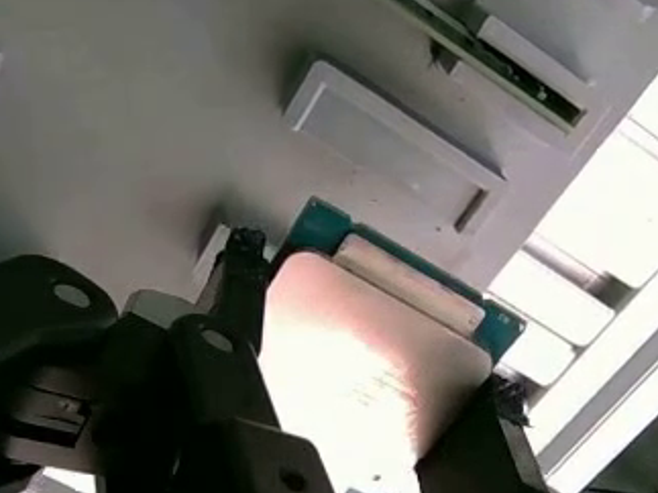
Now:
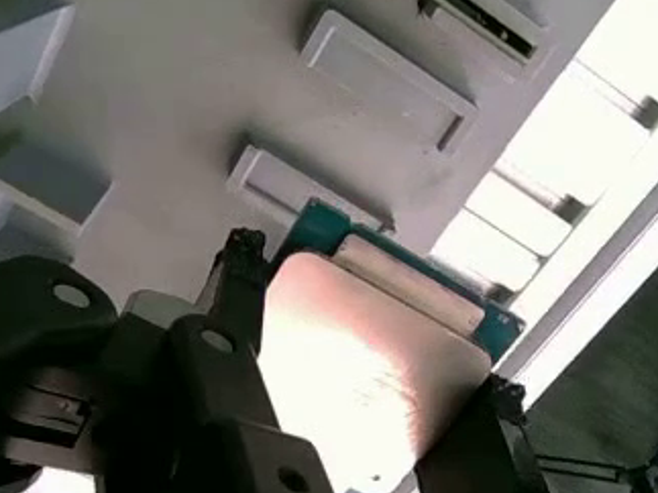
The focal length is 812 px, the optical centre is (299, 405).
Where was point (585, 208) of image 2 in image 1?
[631, 291]
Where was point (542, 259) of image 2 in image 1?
[578, 349]
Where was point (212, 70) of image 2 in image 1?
[176, 132]
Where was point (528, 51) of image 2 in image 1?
[573, 117]
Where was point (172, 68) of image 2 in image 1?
[125, 129]
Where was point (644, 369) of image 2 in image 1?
hidden
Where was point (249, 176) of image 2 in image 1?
hidden
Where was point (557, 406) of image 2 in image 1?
hidden
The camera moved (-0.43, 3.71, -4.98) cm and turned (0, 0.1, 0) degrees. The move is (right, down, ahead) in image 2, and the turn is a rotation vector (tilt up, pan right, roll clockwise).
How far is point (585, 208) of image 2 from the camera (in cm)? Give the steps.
Same point in image 1: (631, 291)
Lens distortion: small
With the camera's turn undone = (631, 291) rotated by (0, -0.1, 0) degrees = (629, 291)
Parallax in y = 291 - 208 = 83 px
Pixels from centre = 291 - 405 = -114 px
Depth = (focal length · move down - pixels from centre · move ahead) / parallax = (812 · 3.71 - (-114) · (-4.98)) / 83 = (3012.52 - 567.72) / 83 = 2444.8 / 83 = 29.5 cm
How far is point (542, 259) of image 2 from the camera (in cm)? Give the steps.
Same point in image 1: (578, 349)
Lens distortion: small
With the camera's turn undone = (578, 349) rotated by (0, -0.1, 0) degrees = (576, 349)
Parallax in y = 349 - 259 = 90 px
Pixels from centre = 349 - 405 = -56 px
Depth = (focal length · move down - pixels from centre · move ahead) / parallax = (812 · 3.71 - (-56) · (-4.98)) / 90 = (3012.52 - 278.88) / 90 = 2733.64 / 90 = 30.4 cm
